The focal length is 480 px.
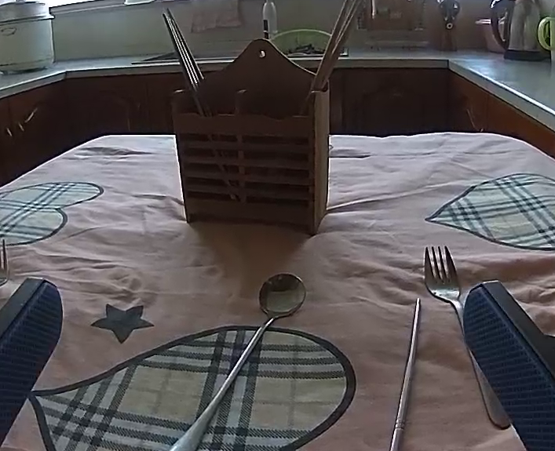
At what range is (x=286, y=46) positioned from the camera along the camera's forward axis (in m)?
1.841

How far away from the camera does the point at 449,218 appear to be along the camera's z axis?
48.5 centimetres

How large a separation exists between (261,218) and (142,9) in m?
2.007

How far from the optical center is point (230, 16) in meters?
2.011

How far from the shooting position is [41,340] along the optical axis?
0.097m

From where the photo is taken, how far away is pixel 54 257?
16.67 inches

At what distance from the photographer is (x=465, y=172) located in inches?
23.41

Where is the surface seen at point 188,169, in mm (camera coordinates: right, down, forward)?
(-91, -56, 490)

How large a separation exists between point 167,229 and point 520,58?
4.874 feet

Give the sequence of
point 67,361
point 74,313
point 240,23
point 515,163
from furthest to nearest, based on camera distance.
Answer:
1. point 240,23
2. point 515,163
3. point 74,313
4. point 67,361

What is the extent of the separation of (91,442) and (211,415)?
0.230 feet

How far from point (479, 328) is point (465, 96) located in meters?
1.348

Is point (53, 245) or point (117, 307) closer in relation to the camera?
point (117, 307)

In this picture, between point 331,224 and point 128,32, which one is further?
point 128,32

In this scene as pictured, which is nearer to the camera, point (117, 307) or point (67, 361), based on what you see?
point (67, 361)

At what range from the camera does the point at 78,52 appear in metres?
2.229

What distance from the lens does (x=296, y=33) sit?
184.7 cm

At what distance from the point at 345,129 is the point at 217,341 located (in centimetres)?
139.1

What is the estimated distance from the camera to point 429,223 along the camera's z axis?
0.479m

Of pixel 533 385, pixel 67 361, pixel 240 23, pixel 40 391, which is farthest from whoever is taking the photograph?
pixel 240 23

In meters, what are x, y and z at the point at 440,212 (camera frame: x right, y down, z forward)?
(0.174, -0.010, 0.498)

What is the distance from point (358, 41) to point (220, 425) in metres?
1.860

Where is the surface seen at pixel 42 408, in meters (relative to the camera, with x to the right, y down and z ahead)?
(-0.139, 0.117, 0.256)
